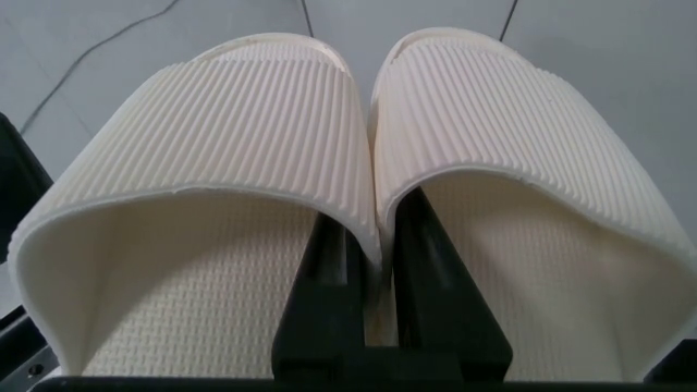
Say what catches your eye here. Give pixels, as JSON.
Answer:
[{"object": "white slippers", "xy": [359, 186]}]

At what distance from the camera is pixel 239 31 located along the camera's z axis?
2.964ft

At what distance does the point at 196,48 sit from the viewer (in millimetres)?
900
